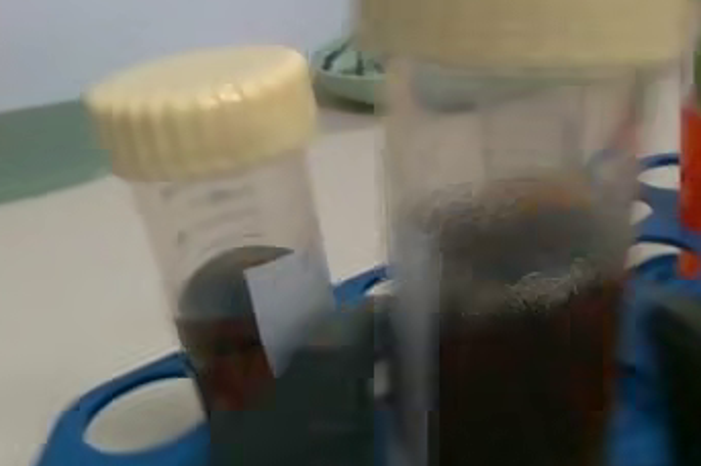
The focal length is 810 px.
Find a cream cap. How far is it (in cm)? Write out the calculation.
Pixel: (205, 113)
Edges: (99, 134), (312, 91)
Apparent size = √((312 − 99)² + (134 − 91)²) = 217 px
True size ≈ 3.3 cm
Depth = focal length × true size ÷ apparent size = 810 × 3.3 ÷ 217 = 12.3 cm
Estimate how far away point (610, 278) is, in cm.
9.7
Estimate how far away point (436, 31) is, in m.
0.079
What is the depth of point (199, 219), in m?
0.125
